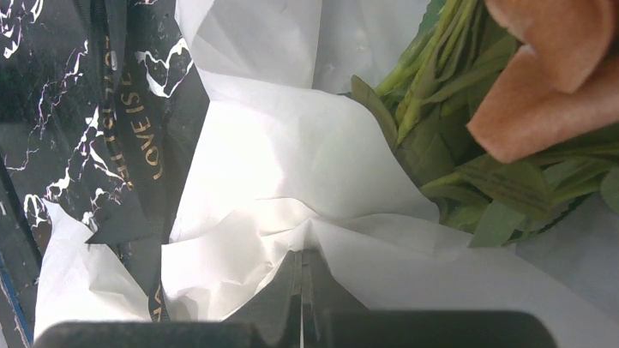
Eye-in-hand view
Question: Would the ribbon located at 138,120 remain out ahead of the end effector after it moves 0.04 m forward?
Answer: Yes

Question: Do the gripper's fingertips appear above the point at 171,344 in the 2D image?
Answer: Yes

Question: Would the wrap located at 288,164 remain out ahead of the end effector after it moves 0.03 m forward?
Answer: No

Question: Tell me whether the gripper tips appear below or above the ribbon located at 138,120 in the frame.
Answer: Below

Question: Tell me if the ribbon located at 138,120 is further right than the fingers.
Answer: No

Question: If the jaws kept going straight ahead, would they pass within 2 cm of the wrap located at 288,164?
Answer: No

